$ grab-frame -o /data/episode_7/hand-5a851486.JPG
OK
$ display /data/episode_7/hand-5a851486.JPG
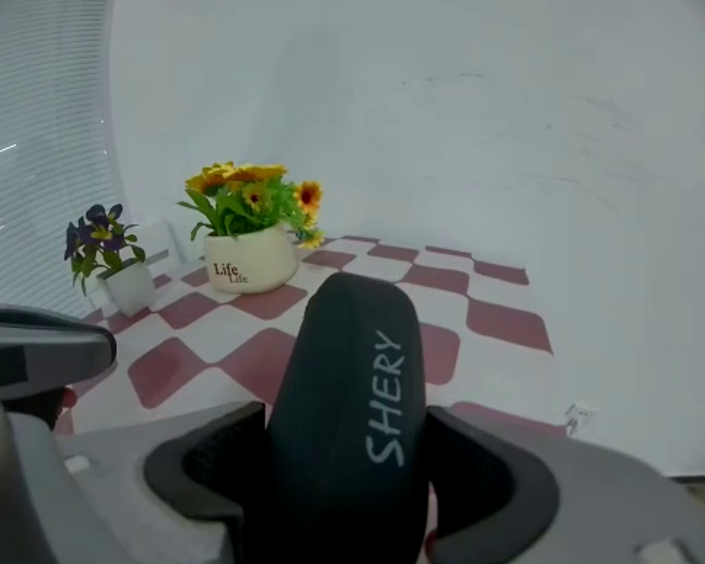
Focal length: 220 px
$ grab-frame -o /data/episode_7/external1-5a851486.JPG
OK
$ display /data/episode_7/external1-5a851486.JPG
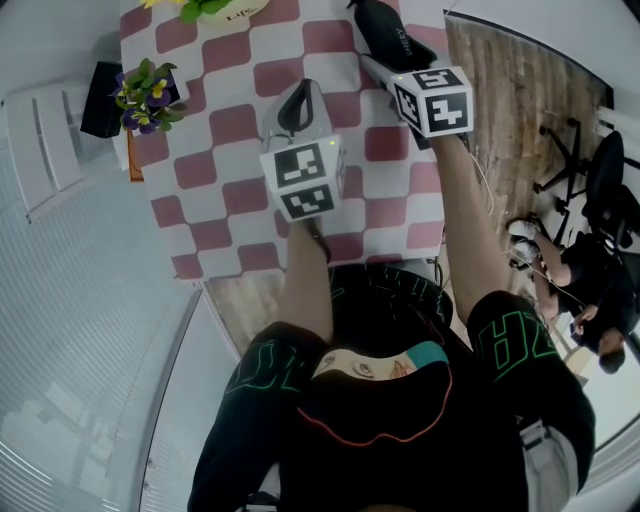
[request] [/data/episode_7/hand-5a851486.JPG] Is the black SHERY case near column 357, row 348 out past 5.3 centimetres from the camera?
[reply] Yes.
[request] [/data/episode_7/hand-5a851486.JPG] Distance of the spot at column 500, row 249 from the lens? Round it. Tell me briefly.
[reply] 35 centimetres, roughly.
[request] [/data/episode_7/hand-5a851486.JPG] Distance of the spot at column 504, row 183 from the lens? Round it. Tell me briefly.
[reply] Estimated at 31 centimetres.
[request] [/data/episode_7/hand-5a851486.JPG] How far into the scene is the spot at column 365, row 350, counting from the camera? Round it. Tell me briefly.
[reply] 10 centimetres.
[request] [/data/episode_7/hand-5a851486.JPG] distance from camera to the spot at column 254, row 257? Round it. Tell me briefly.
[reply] 24 centimetres.
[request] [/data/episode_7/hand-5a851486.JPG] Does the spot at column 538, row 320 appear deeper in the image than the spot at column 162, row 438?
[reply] Yes.
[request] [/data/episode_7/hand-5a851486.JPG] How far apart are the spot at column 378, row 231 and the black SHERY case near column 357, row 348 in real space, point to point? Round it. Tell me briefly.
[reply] My estimate is 38 centimetres.
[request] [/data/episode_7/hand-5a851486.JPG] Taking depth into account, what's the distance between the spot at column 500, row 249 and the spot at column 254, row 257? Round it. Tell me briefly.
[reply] Around 40 centimetres, point to point.
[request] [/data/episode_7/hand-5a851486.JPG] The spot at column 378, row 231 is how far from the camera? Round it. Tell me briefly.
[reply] 46 centimetres, roughly.
